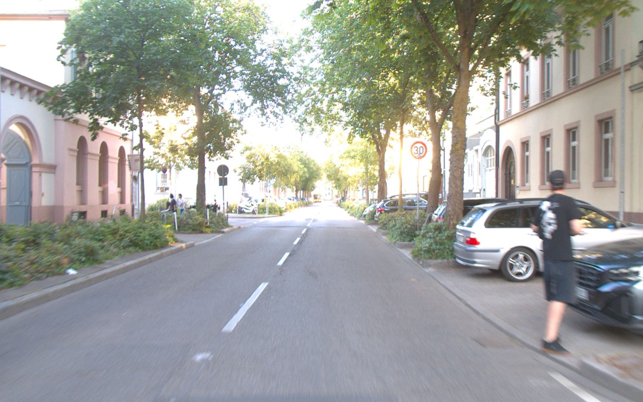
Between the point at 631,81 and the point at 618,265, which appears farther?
the point at 631,81

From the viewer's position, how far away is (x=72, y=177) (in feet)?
88.0

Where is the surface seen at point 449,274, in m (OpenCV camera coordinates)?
(2.68, 1.46, 12.54)

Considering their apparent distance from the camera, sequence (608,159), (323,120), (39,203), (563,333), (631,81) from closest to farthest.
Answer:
(563,333), (631,81), (608,159), (39,203), (323,120)

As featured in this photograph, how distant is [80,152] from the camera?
2841cm

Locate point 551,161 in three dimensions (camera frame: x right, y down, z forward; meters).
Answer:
(9.32, -1.55, 24.19)

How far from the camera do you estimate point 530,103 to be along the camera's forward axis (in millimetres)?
26037

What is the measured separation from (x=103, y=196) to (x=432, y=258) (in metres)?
22.4

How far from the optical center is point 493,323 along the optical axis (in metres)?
7.97

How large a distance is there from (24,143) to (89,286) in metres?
15.5

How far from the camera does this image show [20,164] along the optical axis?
2464 centimetres

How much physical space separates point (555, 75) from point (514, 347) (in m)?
18.7

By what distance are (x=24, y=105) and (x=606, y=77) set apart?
2096 centimetres

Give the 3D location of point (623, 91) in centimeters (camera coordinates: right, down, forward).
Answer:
(871, -302, 1716)

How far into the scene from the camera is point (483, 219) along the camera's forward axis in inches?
442

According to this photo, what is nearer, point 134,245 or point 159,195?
point 134,245

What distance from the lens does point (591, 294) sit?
6559mm

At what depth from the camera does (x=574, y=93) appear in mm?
21331

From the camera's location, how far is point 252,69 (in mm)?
27077

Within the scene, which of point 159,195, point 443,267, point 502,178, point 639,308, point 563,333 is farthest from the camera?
point 159,195

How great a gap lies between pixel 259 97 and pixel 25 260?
20.0 meters

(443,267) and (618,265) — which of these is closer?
(618,265)

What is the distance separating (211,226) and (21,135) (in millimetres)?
8872
